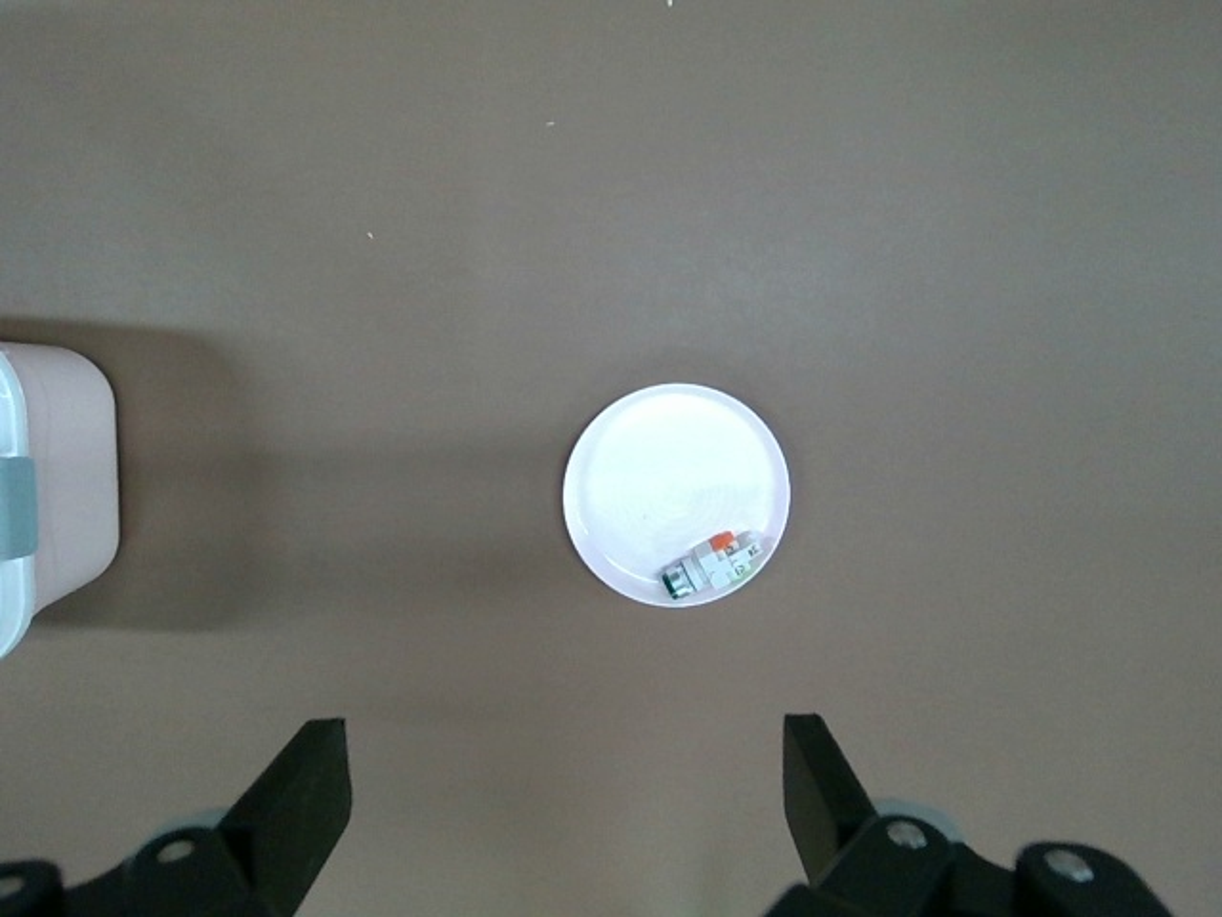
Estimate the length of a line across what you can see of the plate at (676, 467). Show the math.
Physical span ≈ 18.4 cm
Edges: (564, 495), (789, 495)
Span in the image = 789 − 564 = 225 px
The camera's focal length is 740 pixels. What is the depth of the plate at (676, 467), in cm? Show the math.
Distance = focal length × physical span ÷ span in the image = 740 × 18.4 ÷ 225 = 60.5 cm
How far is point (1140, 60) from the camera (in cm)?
57.1
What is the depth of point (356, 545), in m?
0.624
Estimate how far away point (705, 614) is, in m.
0.632
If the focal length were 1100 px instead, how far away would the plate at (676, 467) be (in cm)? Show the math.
Distance = focal length × physical span ÷ span in the image = 1100 × 18.4 ÷ 225 = 90.0 cm
